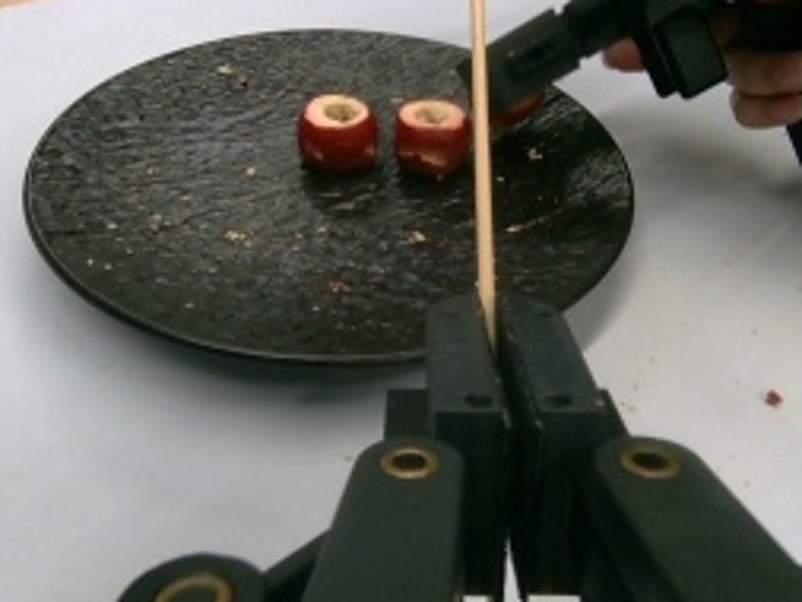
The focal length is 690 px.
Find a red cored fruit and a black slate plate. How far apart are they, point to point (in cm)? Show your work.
Red cored fruit: at (337, 121), depth ≈ 25.1 cm
Black slate plate: at (277, 261), depth ≈ 22.0 cm
Gap across the image ≈ 5.5 cm
Depth gap = 25.1 − 22.0 = 3.1 cm
Distance = √(gap across the image² + depth gap²) = √(5.5² + 3.1²) = 6.3 cm
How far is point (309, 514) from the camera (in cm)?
17.0
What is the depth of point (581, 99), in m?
0.343
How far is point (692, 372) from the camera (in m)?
0.214
